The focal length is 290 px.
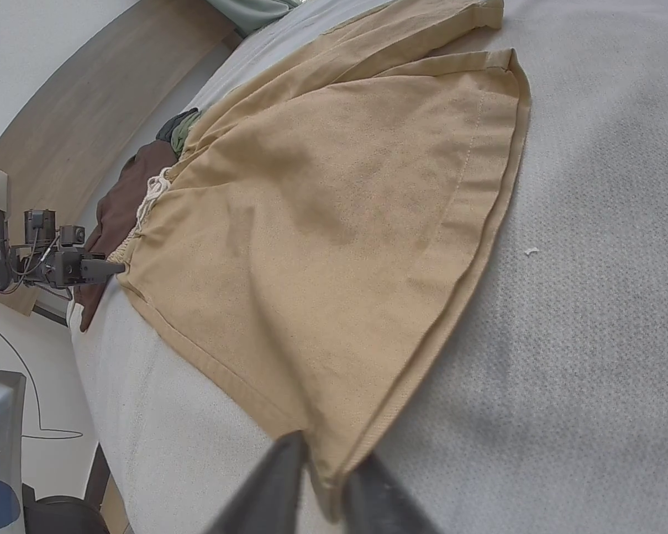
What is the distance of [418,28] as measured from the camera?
17.5 centimetres

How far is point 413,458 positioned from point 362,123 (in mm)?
173

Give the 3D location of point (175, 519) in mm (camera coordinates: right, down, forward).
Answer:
(-94, 151, 120)

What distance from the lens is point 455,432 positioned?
0.080 m

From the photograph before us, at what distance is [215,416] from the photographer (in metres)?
0.141

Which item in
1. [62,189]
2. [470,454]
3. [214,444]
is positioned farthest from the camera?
[62,189]

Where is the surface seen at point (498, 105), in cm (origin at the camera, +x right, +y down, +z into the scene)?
(8.3, -8.2, 12.4)

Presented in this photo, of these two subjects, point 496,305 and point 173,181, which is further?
point 173,181

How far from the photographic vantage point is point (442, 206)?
117mm

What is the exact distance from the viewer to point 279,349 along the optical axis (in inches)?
5.09

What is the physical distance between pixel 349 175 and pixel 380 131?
0.114ft

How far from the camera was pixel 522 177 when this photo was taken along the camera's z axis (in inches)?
4.22

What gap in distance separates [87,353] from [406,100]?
55.1cm

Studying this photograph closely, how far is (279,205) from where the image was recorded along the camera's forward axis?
18.3 centimetres

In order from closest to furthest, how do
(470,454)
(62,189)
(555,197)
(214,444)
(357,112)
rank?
(470,454) < (555,197) < (214,444) < (357,112) < (62,189)

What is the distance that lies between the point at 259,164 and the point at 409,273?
0.155 m

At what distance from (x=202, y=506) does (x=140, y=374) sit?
0.148 meters

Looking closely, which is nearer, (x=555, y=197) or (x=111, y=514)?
(x=555, y=197)

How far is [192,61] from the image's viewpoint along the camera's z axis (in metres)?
0.995

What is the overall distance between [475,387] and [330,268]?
0.081m

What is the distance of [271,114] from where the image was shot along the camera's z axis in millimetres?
212

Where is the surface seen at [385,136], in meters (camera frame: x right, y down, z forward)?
(0.030, -0.073, 0.154)

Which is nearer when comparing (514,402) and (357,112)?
(514,402)
